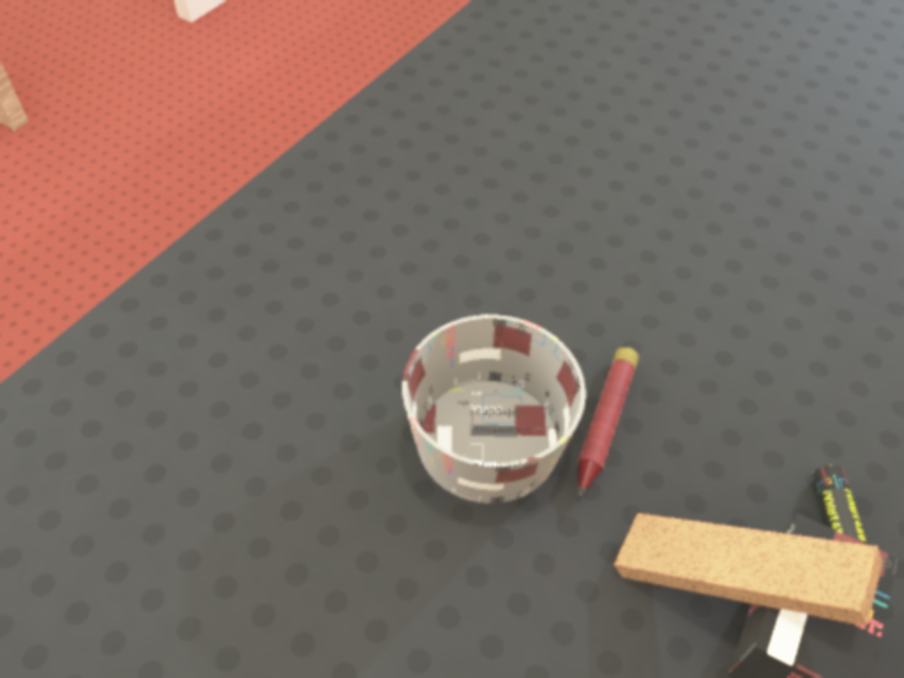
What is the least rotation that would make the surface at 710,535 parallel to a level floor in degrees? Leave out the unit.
34
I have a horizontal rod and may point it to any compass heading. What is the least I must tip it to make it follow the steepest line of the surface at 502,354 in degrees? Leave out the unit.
82
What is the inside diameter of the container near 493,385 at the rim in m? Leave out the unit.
0.12
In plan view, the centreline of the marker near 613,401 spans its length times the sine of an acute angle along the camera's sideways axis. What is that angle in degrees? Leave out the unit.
20
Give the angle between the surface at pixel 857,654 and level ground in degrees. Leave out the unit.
0
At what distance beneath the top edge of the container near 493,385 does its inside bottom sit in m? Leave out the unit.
0.07
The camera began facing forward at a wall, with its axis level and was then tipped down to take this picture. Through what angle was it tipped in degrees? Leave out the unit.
53
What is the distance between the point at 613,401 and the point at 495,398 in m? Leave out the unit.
0.09
